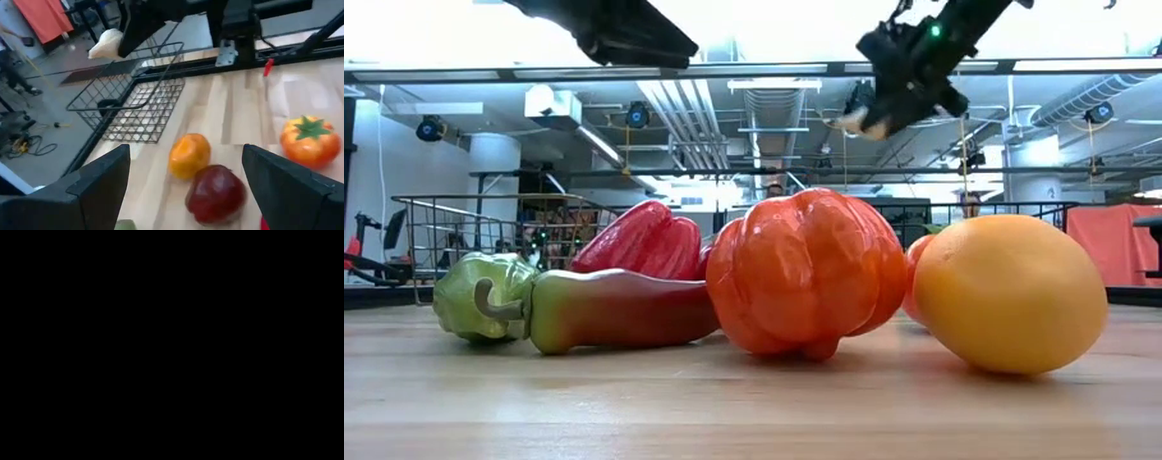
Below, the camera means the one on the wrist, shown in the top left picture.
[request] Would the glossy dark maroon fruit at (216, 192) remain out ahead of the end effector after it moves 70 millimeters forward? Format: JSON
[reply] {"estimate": true}
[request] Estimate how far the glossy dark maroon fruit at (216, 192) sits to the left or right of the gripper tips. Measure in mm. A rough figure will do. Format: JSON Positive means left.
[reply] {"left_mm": -51}
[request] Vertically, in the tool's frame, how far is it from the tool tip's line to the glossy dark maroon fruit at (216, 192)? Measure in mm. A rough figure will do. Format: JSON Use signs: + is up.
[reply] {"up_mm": -128}
